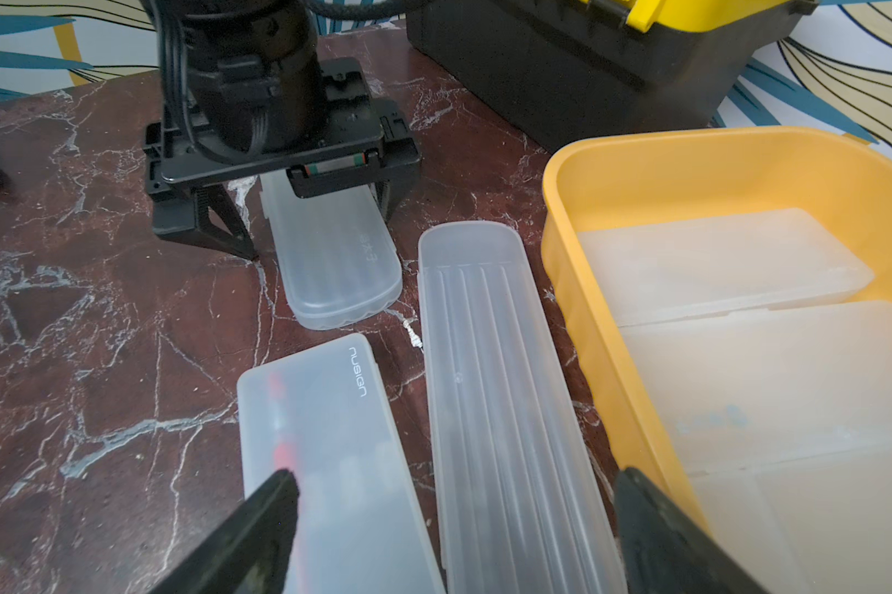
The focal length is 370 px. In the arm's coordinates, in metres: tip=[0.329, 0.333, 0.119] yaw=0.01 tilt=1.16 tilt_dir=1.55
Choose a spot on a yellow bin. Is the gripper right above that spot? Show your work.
Yellow bin: pixel (644, 178)
Where the gripper would land: (437, 536)
Offset right in the image ≈ 0.137 m
Offset up in the image ≈ 0.198 m
Image right, in the arm's axes = (cos(yaw), sin(yaw)) = (cos(0.01), sin(0.01)) = (1.000, 0.010)
Image up, in the arm's axes = (-sin(yaw), cos(yaw)) = (-0.010, 1.000)
Move = offset right × image right + offset up × image up = 0.137 × (1.000, 0.010) + 0.198 × (-0.010, 1.000) = (0.135, 0.199) m
Target = tip + move = (0.329, 0.333) + (0.135, 0.199) = (0.464, 0.532) m
Distance to move = √(0.135² + 0.199²) = 0.240 m
Lined up (within 0.02 m)? 0.240 ≥ 0.02, so no
